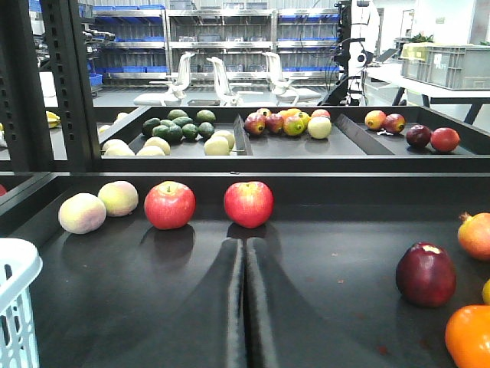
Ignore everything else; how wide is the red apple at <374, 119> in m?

0.069 m

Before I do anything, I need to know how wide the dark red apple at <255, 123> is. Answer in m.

0.081 m

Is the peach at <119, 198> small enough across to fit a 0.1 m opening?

Yes

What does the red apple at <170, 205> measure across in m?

0.098 m

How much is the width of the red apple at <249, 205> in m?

0.096 m

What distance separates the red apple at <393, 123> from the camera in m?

1.400 m

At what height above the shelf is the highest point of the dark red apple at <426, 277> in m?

0.084 m

